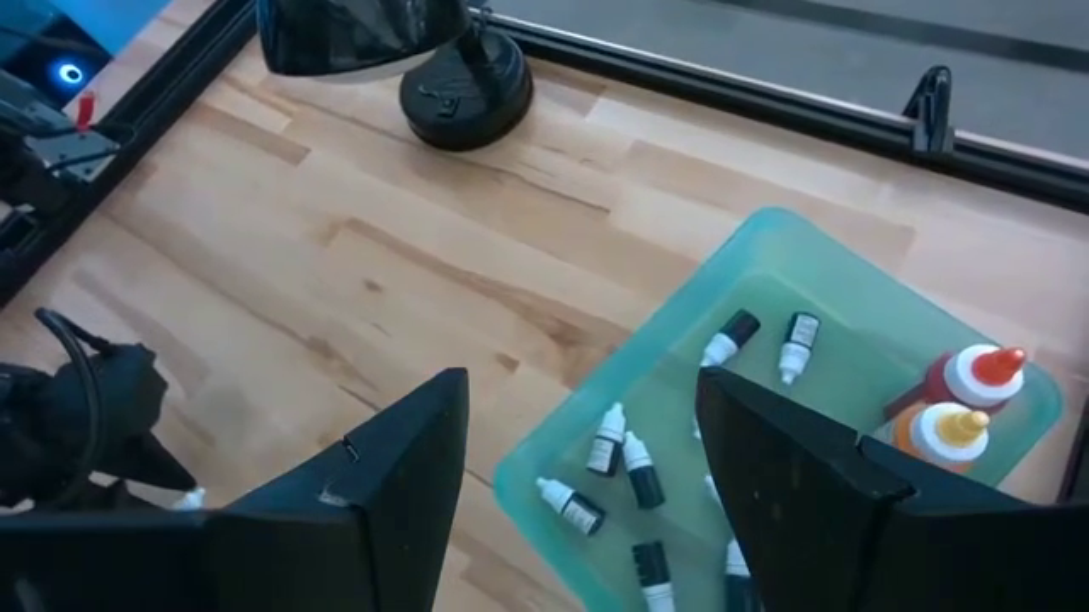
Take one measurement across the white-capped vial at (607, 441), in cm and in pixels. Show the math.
Real size ≈ 4.8 cm
Edges: (599, 472), (619, 404)
Size in pixels = √((619 − 599)² + (472 − 404)²) = 71 px
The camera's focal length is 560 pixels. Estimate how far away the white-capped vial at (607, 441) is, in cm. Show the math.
Depth = focal length × real size ÷ size in pixels = 560 × 4.8 ÷ 71 = 37.9 cm
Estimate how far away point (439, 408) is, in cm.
8.5
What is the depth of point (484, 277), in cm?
45.9
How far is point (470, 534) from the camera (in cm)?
37.6
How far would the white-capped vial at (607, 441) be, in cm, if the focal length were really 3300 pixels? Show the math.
Depth = focal length × real size ÷ size in pixels = 3300 × 4.8 ÷ 71 = 223.1 cm
